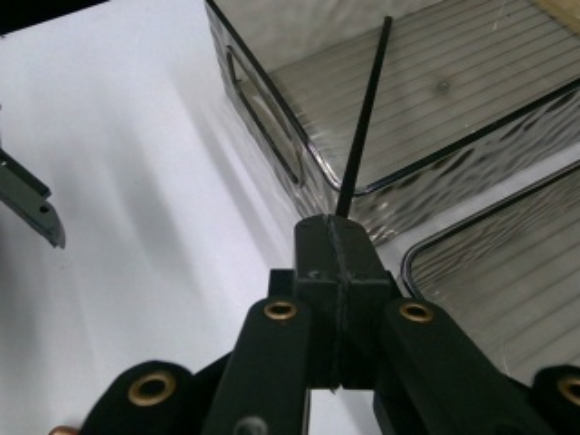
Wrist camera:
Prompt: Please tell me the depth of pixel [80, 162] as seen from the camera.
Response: Approximately 25.5 cm

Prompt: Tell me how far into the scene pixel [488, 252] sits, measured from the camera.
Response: Approximately 20.7 cm

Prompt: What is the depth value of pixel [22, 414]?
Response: Approximately 18.6 cm

